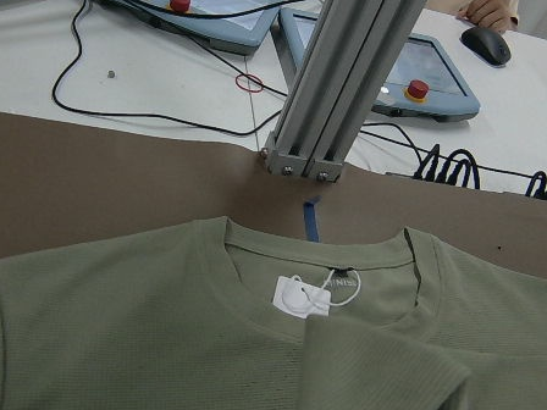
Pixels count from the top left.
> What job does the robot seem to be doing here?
It seems to be handling or folding a garment laid out on a table.
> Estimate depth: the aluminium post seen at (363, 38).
approximately 41.7 centimeters
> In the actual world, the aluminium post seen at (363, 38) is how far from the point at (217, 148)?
approximately 17.5 centimeters
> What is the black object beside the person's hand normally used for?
Moving a computer's pointer
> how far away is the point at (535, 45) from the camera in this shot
approximately 121.9 centimeters
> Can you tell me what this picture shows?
A green garment with a white tag at its neck lies on a brown surface in front of a metal post, with blue-grey devices with red buttons, black cables, a computer mouse and a person's hand on a white table behind.
